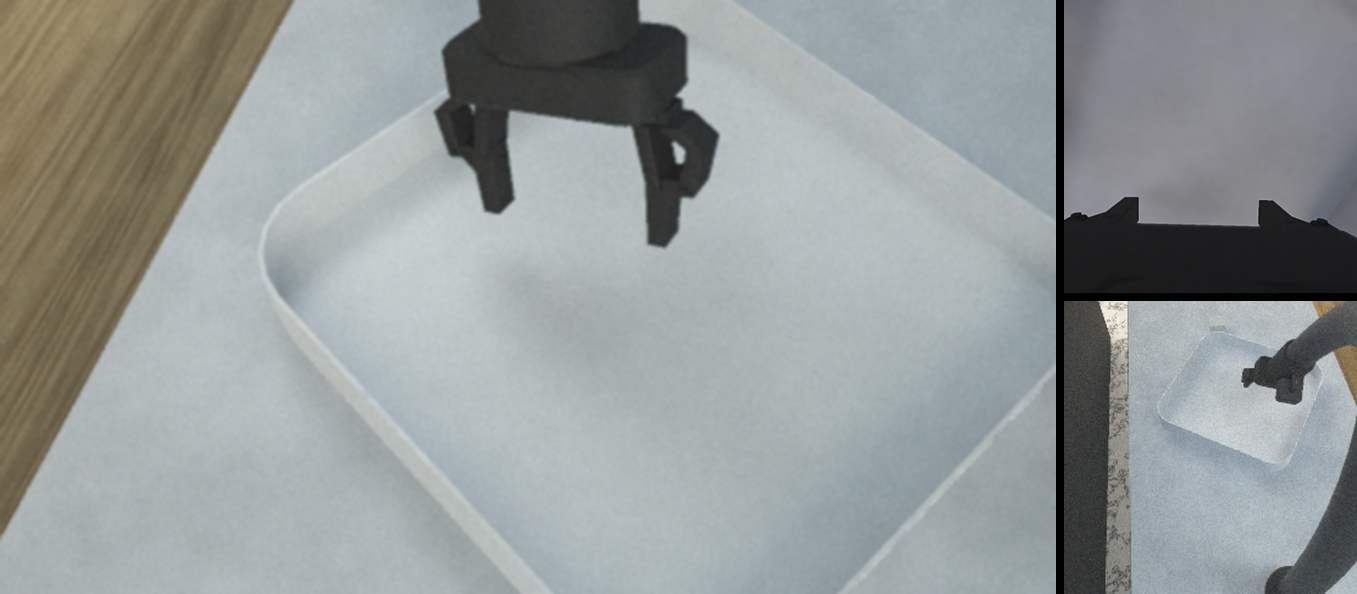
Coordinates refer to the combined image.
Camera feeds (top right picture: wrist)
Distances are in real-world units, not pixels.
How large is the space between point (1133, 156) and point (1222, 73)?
90mm

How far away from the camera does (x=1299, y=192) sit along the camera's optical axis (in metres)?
0.216

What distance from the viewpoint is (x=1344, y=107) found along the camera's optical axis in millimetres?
186

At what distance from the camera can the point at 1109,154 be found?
0.137 meters

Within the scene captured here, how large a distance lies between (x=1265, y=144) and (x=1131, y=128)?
0.374ft

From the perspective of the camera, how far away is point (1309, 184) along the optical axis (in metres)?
0.215

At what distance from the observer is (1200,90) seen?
0.452ft

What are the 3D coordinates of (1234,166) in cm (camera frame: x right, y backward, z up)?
(2.1, -17.5, -1.7)

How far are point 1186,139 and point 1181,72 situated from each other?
0.164 ft

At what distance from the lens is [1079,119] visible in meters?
0.121

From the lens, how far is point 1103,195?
149 mm

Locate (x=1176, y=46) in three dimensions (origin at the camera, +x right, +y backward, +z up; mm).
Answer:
(-23, -121, 65)

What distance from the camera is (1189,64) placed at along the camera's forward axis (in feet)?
0.421

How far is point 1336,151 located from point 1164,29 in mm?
196
